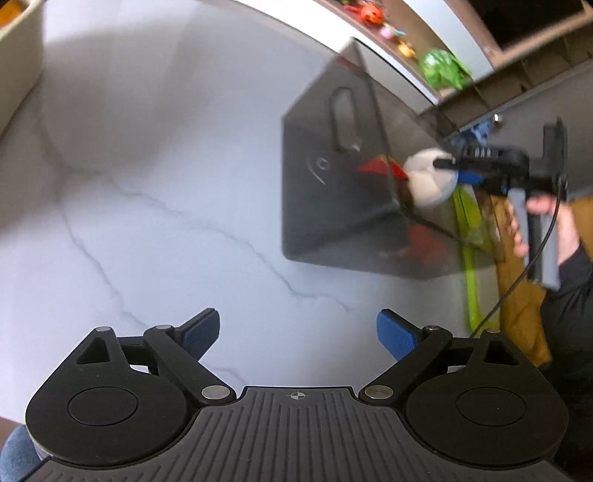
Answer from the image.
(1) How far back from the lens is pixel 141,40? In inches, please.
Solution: about 9.5 in
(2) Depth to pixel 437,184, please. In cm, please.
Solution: about 32.6 cm
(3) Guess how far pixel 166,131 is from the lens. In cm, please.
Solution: about 24.1 cm
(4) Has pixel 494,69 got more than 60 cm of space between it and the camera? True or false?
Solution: true
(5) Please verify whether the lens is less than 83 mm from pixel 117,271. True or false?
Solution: false
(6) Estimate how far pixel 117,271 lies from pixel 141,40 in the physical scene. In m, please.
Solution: about 0.298 m
